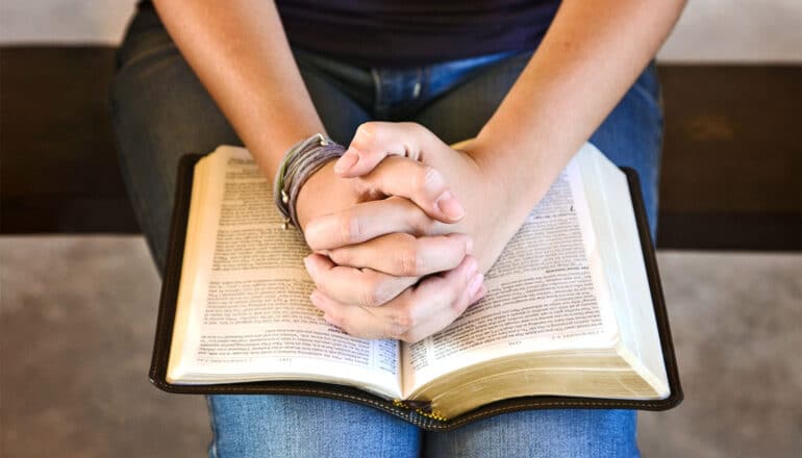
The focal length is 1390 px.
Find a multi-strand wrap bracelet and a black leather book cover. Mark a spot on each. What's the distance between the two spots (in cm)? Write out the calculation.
Multi-strand wrap bracelet: at (301, 172), depth ≈ 81.7 cm
Black leather book cover: at (375, 400), depth ≈ 77.3 cm
Offset in the image plane ≈ 13.6 cm
Depth offset = 81.7 - 77.3 = 4.4 cm
Distance = √(offset in the image plane² + depth offset²) = √(13.6² + 4.4²) = 14.3 cm
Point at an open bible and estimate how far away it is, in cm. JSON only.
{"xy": [455, 373], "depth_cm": 75.4}
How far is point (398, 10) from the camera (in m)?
0.947
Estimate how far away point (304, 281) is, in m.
0.802
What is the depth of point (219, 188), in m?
0.862
